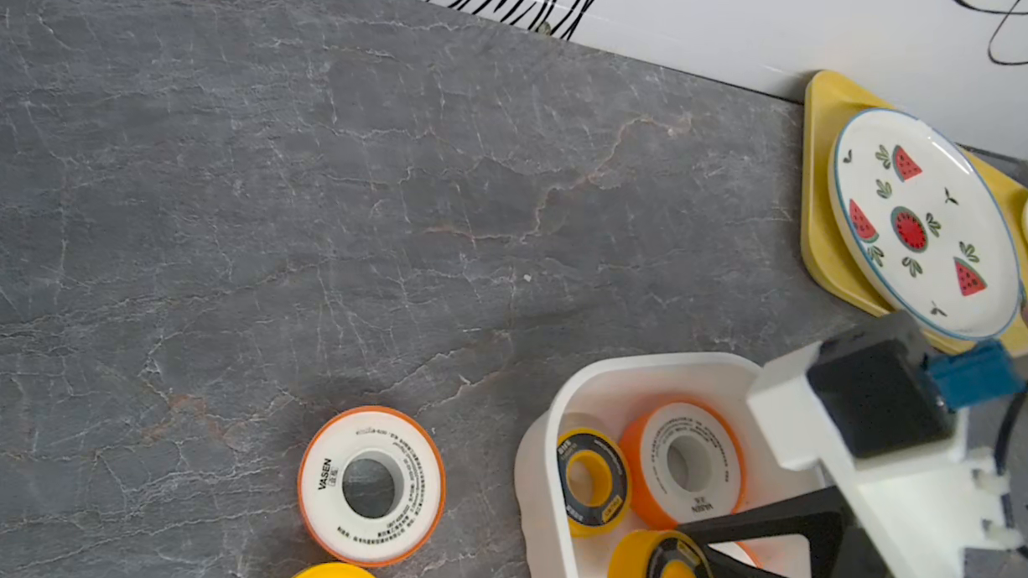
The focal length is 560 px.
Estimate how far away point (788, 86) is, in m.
0.52
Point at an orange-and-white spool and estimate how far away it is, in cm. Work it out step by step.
Position in the image: (374, 432)
Endpoints: (299, 489), (444, 483)
Span in pixels = √((444 - 299)² + (489 - 483)²) = 145 px
Real span ≈ 7.0 cm
Depth = focal length · real span / span in pixels = 560 · 7.0 / 145 = 27.0 cm
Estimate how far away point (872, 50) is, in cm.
49.4
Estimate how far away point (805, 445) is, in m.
0.18
